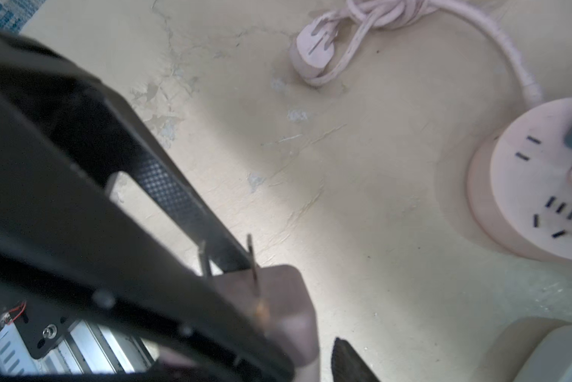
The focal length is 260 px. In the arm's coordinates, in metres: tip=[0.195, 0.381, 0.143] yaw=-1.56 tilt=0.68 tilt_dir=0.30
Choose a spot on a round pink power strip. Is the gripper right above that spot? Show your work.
Round pink power strip: at (544, 195)
Going straight down, the gripper lands at: (290, 305)
Error right in the image ≈ 0.167 m
Error up in the image ≈ 0.071 m
Image right, in the arm's axes = (cos(yaw), sin(yaw)) = (cos(-1.56), sin(-1.56)) = (0.011, -1.000)
Image up, in the arm's axes = (-sin(yaw), cos(yaw)) = (1.000, 0.011)
Move = error right · image right + error up · image up = 0.167 · (0.011, -1.000) + 0.071 · (1.000, 0.011) = (0.073, -0.166) m
New position = tip + move = (0.195, 0.381) + (0.073, -0.166) = (0.268, 0.215) m
Distance to move = √(0.073² + (-0.166)²) = 0.181 m
Lined up (within 0.02 m)? 0.181 ≥ 0.02, so no
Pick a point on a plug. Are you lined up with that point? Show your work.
Plug: at (312, 48)
Going straight down, the gripper lands at: (290, 305)
Error right in the image ≈ 0.027 m
Error up in the image ≈ 0.196 m
Image right, in the arm's axes = (cos(yaw), sin(yaw)) = (cos(-1.56), sin(-1.56)) = (0.011, -1.000)
Image up, in the arm's axes = (-sin(yaw), cos(yaw)) = (1.000, 0.011)
Move = error right · image right + error up · image up = 0.027 · (0.011, -1.000) + 0.196 · (1.000, 0.011) = (0.196, -0.025) m
New position = tip + move = (0.195, 0.381) + (0.196, -0.025) = (0.391, 0.356) m
Distance to move = √(0.196² + (-0.025)²) = 0.198 m
Lined up (within 0.02 m)? 0.198 ≥ 0.02, so no
